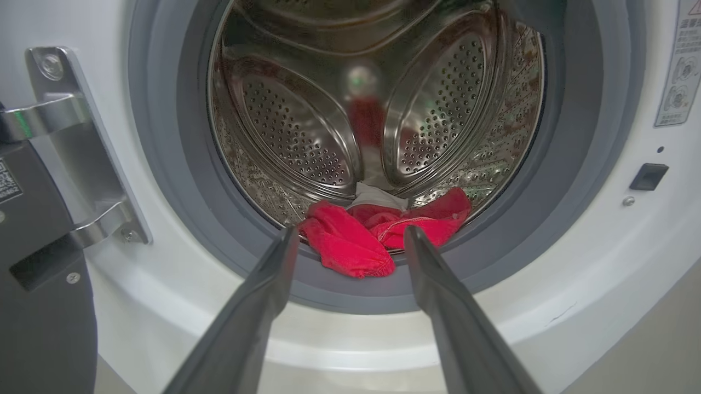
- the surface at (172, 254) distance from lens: 23cm.
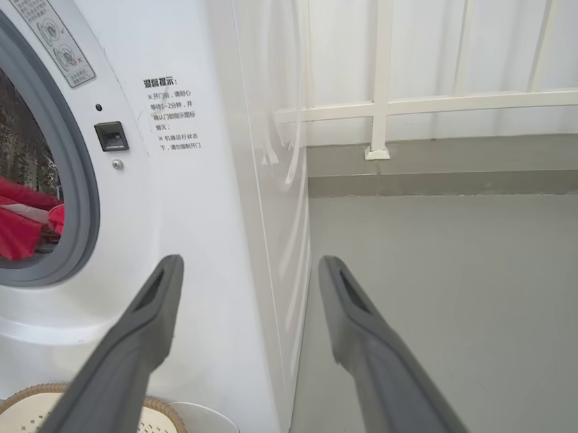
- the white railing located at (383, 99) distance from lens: 115cm.
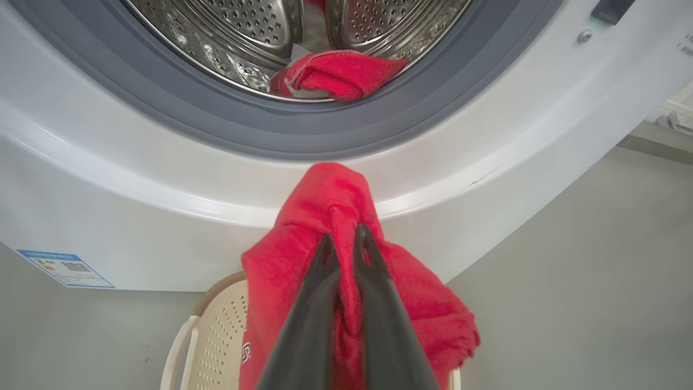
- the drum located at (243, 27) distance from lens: 45cm.
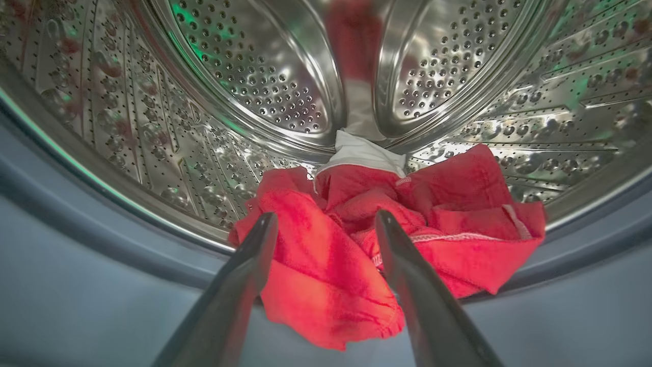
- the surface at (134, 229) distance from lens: 15cm.
